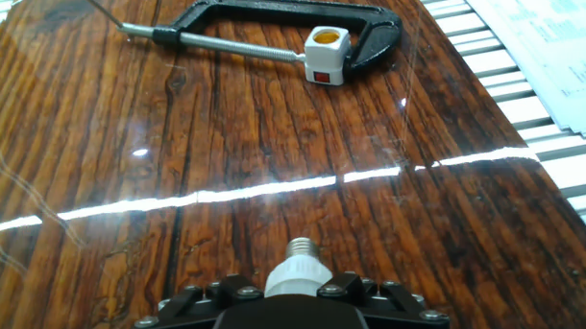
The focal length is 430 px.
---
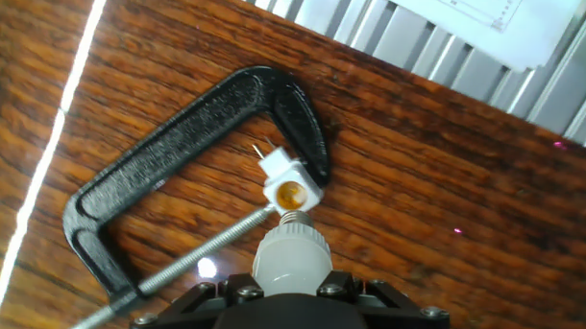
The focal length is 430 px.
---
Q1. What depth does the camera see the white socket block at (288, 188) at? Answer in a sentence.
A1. The white socket block at (288, 188) sits 401 mm from the camera.

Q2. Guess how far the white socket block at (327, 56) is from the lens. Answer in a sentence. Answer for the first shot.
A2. The distance from the camera to the white socket block at (327, 56) is 449 mm.

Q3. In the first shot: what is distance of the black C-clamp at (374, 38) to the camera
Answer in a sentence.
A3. The picture puts the black C-clamp at (374, 38) at a depth of 493 mm.

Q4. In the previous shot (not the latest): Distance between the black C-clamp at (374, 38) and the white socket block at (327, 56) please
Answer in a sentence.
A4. The segment joining the black C-clamp at (374, 38) and the white socket block at (327, 56) has a length of 79 mm.

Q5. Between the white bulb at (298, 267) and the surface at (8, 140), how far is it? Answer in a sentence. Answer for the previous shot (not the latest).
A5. distance from the surface at (8, 140) to the white bulb at (298, 267) is roughly 388 mm

